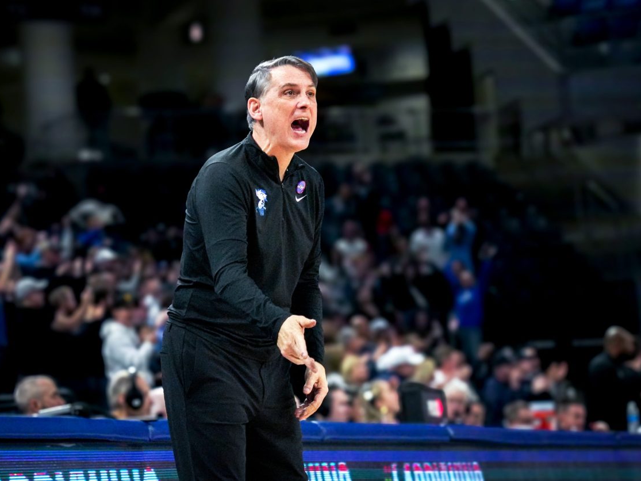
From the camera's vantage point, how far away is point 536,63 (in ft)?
119

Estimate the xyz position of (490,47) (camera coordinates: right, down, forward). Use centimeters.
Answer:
(277, -315, 3748)

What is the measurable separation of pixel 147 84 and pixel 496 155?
8.76 m

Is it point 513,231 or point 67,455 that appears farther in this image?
point 513,231

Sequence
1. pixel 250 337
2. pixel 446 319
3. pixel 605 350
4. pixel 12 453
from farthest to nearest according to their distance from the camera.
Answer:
pixel 446 319 > pixel 605 350 > pixel 12 453 > pixel 250 337

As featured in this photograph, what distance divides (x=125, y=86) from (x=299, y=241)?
38576mm

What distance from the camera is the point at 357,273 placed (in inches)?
1118

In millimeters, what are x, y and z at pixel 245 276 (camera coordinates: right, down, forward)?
(-196, 94, 6031)

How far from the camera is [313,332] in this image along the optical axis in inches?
270

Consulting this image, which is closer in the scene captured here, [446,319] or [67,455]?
[67,455]

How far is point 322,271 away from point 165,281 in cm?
490

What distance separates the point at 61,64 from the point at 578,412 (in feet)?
64.3

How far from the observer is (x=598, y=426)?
63.0ft

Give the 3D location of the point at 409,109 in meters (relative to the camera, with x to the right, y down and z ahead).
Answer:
(1.40, -2.08, 36.29)

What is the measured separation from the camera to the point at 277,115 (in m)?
6.47

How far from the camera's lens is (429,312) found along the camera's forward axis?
27.3 meters

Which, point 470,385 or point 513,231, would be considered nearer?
point 470,385

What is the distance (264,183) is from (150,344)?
12.0m

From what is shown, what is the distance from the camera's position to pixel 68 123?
32.3 metres

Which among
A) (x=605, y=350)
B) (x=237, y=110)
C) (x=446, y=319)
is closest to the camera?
(x=605, y=350)

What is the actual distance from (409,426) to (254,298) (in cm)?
503

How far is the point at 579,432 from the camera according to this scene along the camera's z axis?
13270mm

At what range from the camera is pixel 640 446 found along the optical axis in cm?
1387
